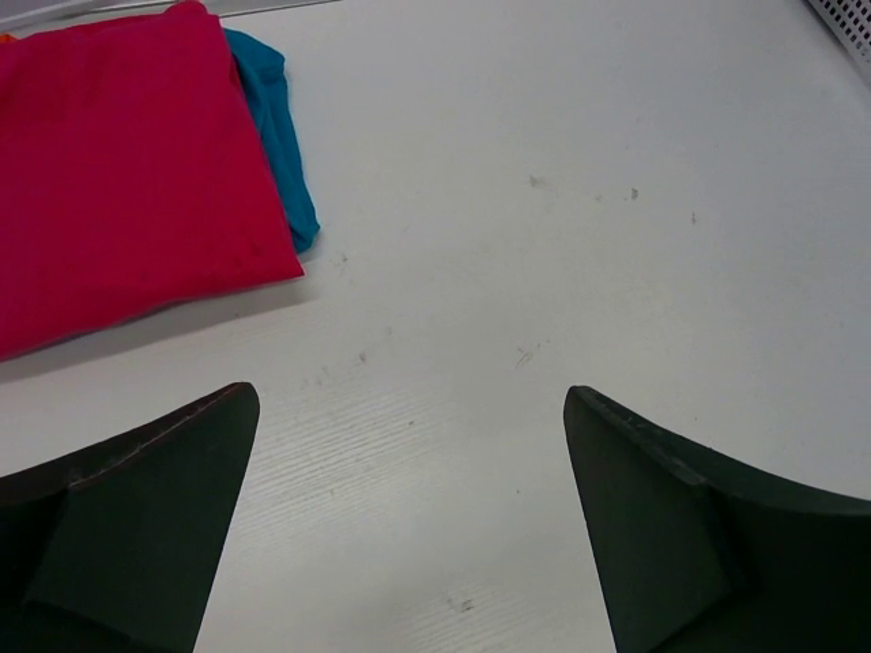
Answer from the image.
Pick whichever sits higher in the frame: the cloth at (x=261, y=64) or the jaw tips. the cloth at (x=261, y=64)
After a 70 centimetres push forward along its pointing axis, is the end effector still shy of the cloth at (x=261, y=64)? nope
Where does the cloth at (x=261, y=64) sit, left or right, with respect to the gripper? left
